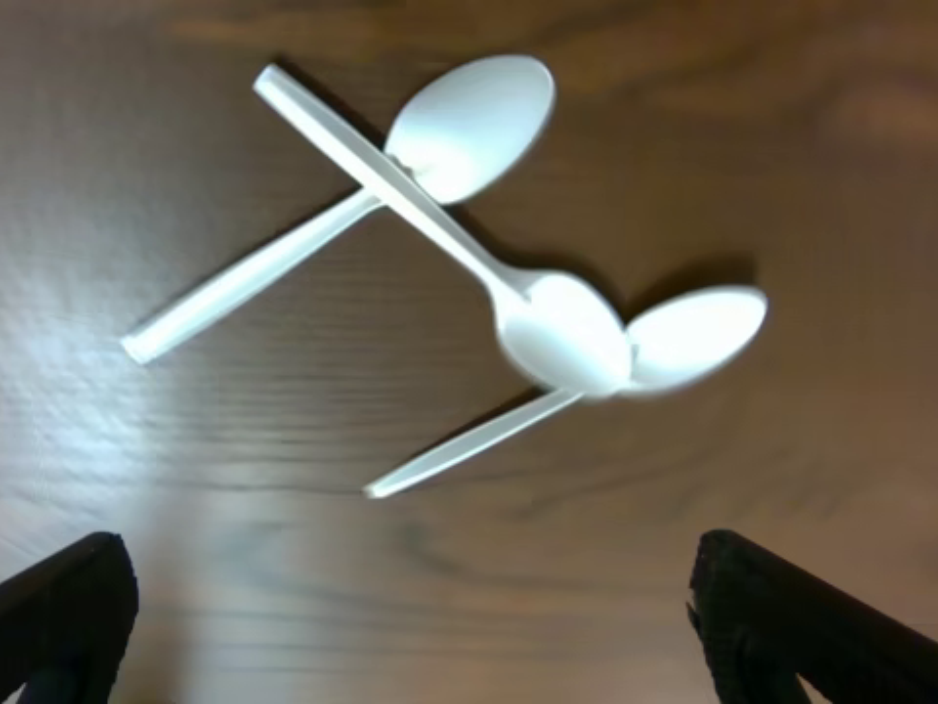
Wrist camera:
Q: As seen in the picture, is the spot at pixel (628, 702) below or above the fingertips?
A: below
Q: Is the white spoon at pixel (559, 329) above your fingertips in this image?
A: yes
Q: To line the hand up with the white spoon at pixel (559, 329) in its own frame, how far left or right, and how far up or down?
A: 6 centimetres to the right, 2 centimetres down
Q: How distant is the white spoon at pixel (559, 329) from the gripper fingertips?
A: 17 centimetres
